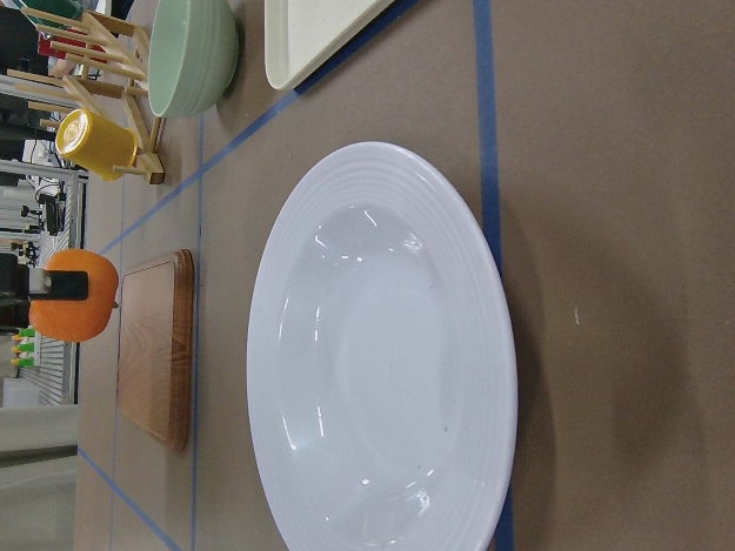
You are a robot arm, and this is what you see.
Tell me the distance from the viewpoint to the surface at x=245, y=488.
Approx. 44.6 cm.
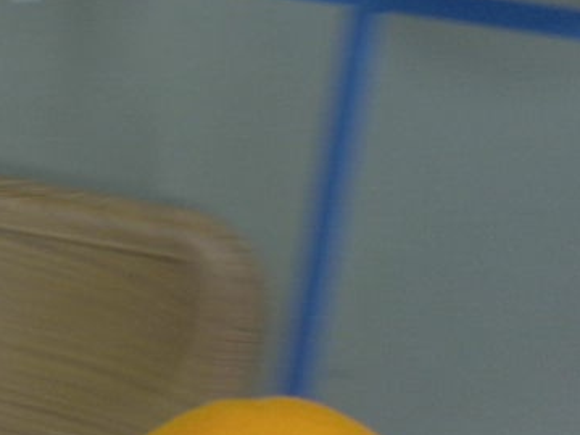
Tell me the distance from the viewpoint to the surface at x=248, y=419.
Approx. 13.4 cm.
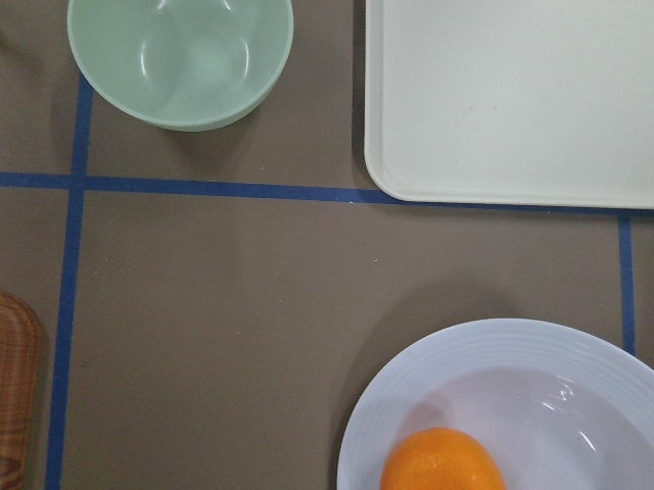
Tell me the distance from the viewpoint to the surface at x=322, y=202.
Approx. 34.5 cm.
